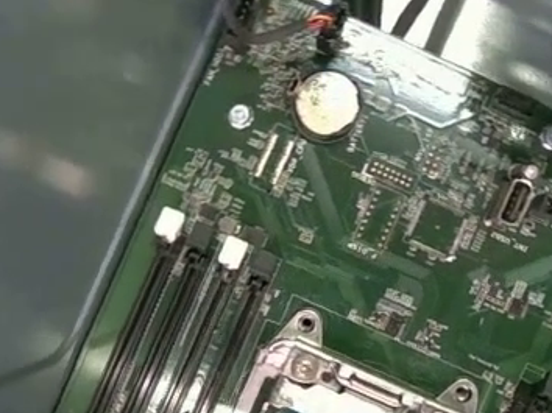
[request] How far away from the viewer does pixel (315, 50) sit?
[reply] Depth: 0.21 m.
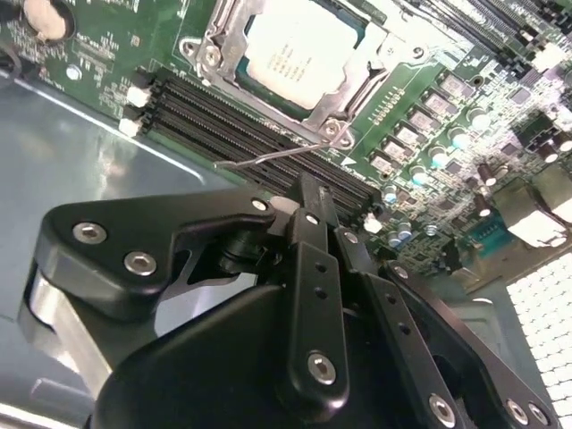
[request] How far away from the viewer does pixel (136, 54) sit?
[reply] Depth: 0.18 m.
